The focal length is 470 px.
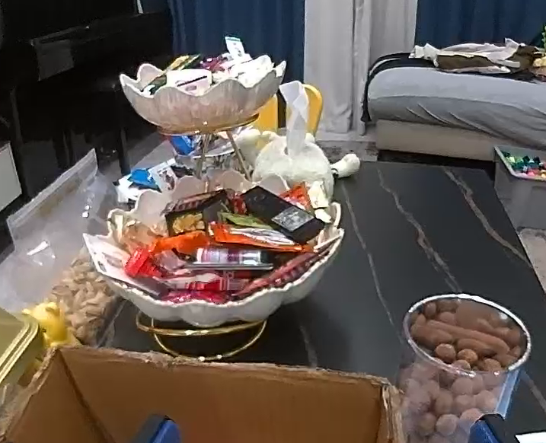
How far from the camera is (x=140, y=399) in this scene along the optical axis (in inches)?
12.03

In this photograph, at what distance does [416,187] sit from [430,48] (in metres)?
1.327

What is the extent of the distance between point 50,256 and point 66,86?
161.3 centimetres

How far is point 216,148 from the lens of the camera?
34.85 inches

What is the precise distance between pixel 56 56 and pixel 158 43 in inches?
35.64

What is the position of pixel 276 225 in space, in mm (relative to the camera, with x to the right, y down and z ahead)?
(4, 5, 511)

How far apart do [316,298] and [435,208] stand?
0.339 m

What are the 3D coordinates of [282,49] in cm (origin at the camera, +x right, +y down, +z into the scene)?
(3.2, -93.4, 242.2)

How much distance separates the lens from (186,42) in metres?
2.488

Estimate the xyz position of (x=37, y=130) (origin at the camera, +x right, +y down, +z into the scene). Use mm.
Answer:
(-957, -395, 1723)

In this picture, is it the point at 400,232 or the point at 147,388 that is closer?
the point at 147,388

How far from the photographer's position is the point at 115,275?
453 millimetres

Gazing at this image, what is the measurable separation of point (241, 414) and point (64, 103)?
6.323 ft

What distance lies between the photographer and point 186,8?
2.411 m

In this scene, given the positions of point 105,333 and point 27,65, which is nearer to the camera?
point 105,333

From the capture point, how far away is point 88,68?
6.090ft

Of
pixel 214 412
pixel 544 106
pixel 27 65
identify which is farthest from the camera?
pixel 544 106

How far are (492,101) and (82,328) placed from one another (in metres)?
1.611

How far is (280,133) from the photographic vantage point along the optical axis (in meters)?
0.881

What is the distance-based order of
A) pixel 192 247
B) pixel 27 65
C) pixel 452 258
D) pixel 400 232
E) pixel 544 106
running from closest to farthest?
pixel 192 247 < pixel 452 258 < pixel 400 232 < pixel 27 65 < pixel 544 106

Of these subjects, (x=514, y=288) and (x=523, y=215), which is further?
(x=523, y=215)

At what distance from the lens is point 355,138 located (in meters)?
2.396

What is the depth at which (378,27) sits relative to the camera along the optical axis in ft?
7.629
